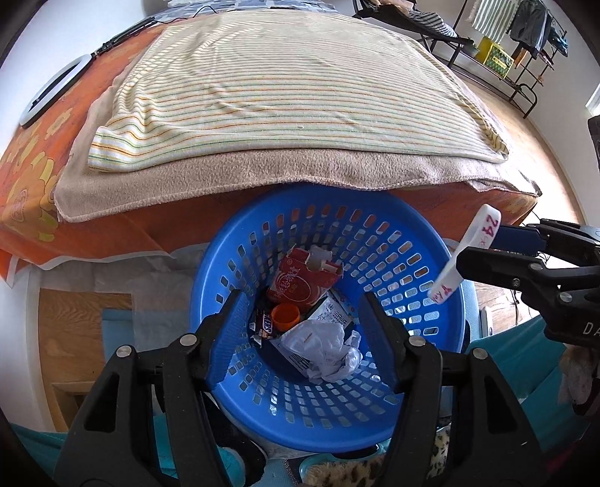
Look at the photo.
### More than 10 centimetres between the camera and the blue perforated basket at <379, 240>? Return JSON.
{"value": true}

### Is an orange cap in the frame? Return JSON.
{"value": true}

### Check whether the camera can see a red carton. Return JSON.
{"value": true}

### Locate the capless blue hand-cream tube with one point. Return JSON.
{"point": null}

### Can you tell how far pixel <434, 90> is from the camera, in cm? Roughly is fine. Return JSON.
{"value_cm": 24}

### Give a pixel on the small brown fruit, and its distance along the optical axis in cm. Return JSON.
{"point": null, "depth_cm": null}

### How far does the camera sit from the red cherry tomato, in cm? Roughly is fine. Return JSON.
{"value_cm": null}

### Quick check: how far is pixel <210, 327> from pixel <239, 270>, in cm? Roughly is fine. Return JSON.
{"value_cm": 16}

